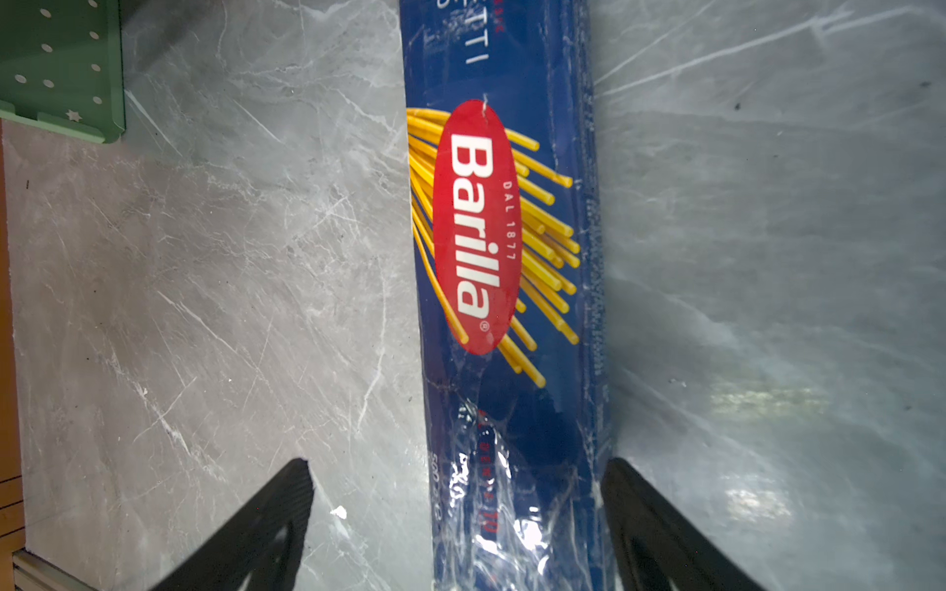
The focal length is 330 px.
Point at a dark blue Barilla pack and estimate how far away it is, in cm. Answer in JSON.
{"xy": [506, 256], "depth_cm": 11.2}
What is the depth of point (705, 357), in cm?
12.1
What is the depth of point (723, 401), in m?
0.119
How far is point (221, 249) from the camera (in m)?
0.254
